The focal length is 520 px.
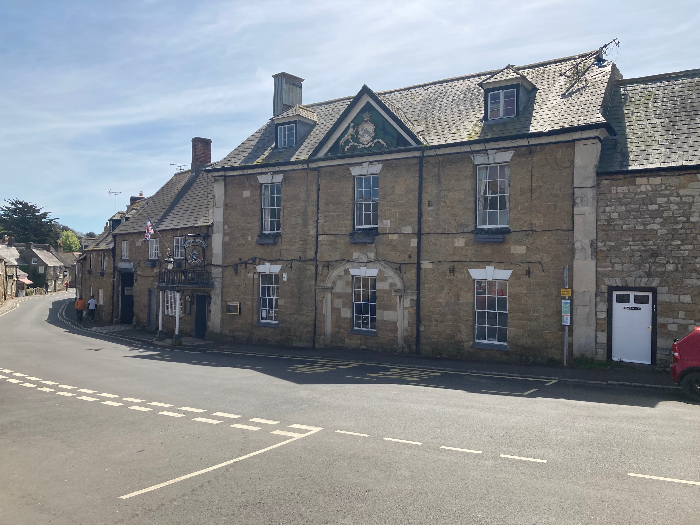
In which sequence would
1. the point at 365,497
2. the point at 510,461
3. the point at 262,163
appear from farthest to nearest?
1. the point at 262,163
2. the point at 510,461
3. the point at 365,497

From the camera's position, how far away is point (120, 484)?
6836 mm

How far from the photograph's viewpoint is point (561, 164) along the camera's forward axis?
1652cm

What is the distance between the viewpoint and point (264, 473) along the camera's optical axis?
281 inches

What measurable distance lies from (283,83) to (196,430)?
71.4 feet

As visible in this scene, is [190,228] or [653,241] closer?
[653,241]

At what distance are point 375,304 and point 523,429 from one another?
11.3 metres

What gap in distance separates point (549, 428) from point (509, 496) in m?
3.43

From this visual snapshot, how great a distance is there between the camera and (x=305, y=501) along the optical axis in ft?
20.2

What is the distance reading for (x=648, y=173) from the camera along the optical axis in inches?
601

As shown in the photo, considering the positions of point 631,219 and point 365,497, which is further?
point 631,219

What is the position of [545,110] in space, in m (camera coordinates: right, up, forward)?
(6.56, 5.09, 17.58)

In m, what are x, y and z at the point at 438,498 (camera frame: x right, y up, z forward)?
(1.05, -2.78, 6.18)

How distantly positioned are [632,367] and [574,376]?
2072mm

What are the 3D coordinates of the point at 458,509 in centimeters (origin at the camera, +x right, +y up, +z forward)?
(123, -278, 590)

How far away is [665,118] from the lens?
1645 cm

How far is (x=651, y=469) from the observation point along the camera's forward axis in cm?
710

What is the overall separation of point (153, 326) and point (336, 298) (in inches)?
619

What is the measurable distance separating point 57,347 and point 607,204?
22.1 m

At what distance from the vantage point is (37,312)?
46469 mm

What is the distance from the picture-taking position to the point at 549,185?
54.7 ft

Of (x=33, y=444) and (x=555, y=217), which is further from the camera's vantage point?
(x=555, y=217)

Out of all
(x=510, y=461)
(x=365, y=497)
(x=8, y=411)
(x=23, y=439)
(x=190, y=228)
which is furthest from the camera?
(x=190, y=228)
